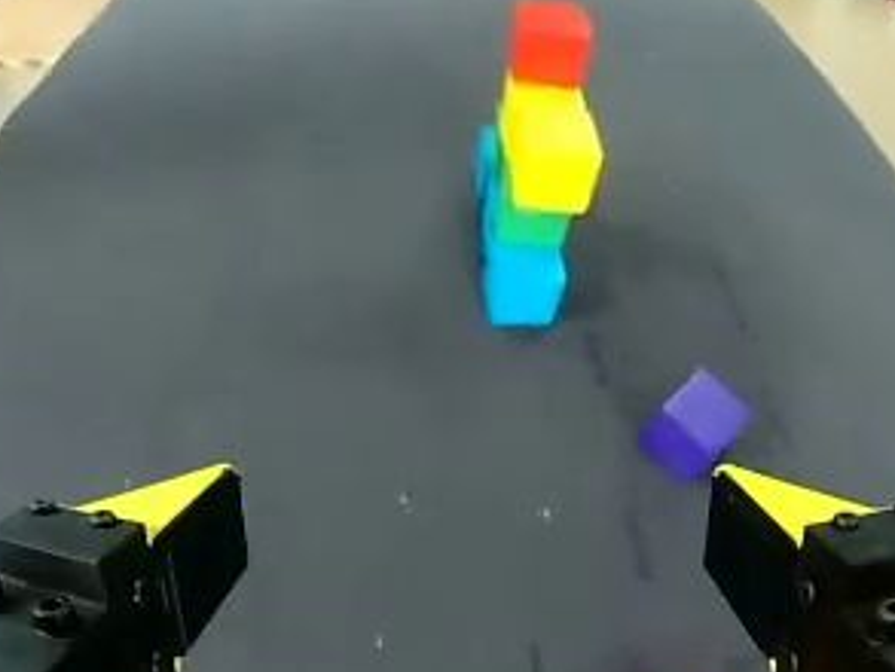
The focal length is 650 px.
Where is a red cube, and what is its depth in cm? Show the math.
Position in the image: (551, 29)
Opposite edges: (514, 44), (591, 44)
Apparent size = 591 - 514 = 77 px
True size ~ 3.2 cm
Distance = focal length * true size / apparent size = 650 * 3.2 / 77 = 27.0 cm
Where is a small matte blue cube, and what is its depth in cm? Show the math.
Position in the image: (523, 273)
Opposite edges: (484, 281), (566, 281)
Apparent size = 566 - 484 = 82 px
True size ~ 3.6 cm
Distance = focal length * true size / apparent size = 650 * 3.6 / 82 = 28.5 cm
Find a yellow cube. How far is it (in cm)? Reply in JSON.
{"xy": [551, 142], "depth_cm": 24.8}
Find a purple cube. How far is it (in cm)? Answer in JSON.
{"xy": [701, 416], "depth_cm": 23.6}
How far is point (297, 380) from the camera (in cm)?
25.8
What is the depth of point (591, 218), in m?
0.357
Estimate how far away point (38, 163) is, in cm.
33.0
